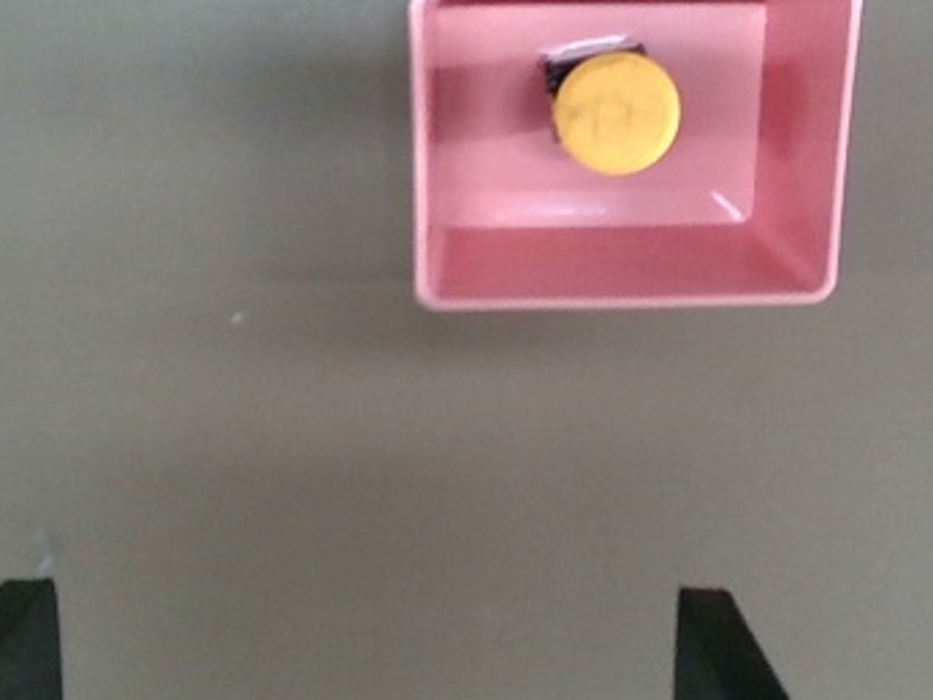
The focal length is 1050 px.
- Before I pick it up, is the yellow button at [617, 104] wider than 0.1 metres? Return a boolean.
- False
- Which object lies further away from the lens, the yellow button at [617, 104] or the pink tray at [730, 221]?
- The pink tray.
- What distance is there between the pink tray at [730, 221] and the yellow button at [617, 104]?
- 0.120 metres.
